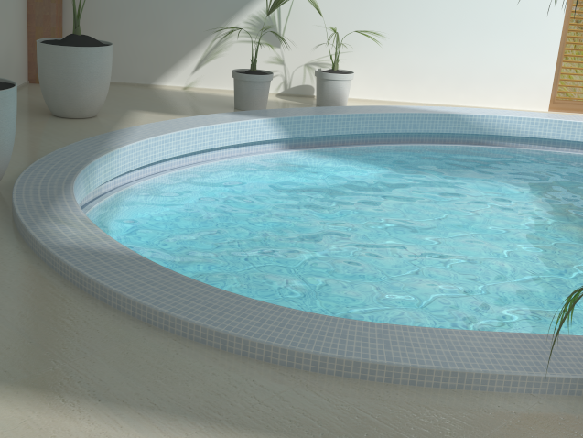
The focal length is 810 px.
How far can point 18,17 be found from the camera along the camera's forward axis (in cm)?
800

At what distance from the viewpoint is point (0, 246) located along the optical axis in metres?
4.00

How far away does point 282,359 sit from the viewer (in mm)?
3101

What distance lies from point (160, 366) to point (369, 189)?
3.79 metres

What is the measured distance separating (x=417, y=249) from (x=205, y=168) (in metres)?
2.22

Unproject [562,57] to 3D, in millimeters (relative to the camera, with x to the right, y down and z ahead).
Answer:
(2998, -1795, 9153)

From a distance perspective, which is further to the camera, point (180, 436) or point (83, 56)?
point (83, 56)

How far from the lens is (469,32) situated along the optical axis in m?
8.85

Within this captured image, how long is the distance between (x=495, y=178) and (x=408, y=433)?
4815 millimetres

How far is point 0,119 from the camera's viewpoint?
4597 millimetres

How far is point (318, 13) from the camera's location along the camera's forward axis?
873 centimetres

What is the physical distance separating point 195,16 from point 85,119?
227 centimetres

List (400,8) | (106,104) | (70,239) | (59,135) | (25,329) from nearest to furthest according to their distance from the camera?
(25,329) → (70,239) → (59,135) → (106,104) → (400,8)

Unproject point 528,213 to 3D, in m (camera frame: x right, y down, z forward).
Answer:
(1.78, -0.04, 6.26)

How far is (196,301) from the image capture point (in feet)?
11.2

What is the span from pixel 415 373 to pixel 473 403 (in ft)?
0.74

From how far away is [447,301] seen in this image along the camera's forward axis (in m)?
4.52

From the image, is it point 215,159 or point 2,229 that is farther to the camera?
point 215,159

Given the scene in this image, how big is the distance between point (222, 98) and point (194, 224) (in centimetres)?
343

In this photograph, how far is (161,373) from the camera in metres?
2.97

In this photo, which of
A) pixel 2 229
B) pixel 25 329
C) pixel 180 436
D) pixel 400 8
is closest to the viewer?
pixel 180 436

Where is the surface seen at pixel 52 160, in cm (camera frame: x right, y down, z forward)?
(-159, -39, 532)

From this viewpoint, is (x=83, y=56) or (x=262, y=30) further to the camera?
(x=262, y=30)
